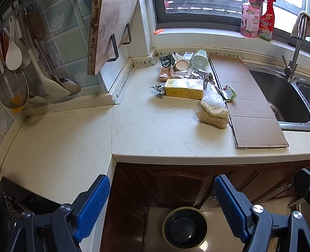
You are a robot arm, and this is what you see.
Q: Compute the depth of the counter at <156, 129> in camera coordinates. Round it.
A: 39 centimetres
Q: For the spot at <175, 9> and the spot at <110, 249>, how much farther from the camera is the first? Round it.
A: 33 centimetres
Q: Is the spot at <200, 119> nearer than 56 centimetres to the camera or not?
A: yes
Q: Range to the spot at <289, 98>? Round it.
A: 53 centimetres
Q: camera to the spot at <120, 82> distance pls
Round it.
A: 53 centimetres
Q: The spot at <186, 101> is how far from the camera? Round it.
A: 45 centimetres
